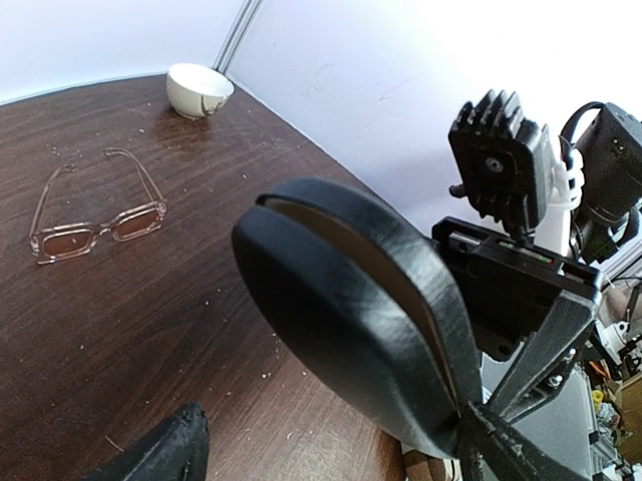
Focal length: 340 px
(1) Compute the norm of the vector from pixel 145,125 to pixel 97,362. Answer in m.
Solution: It comes to 0.361m.
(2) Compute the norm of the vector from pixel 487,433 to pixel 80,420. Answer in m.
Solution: It comes to 0.263m.
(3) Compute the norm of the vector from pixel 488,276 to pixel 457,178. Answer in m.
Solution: It comes to 0.556m.
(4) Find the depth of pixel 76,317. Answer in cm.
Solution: Looks like 22.9cm.
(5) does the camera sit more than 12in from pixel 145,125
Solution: Yes.
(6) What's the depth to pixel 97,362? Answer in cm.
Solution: 21.8cm.
